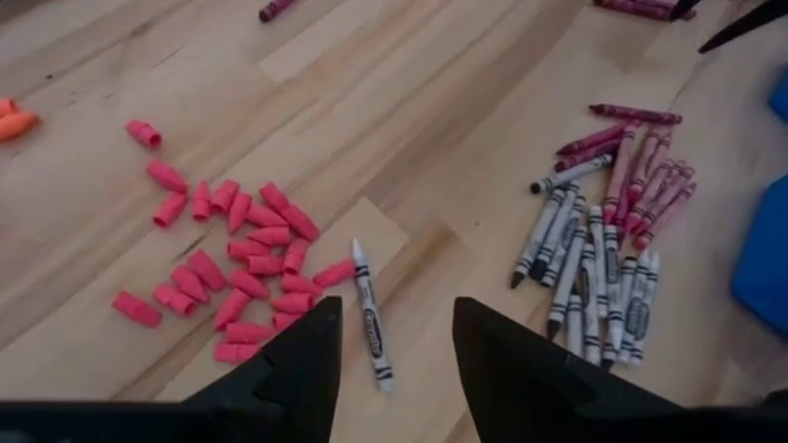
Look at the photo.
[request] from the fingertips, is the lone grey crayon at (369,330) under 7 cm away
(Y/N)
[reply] N
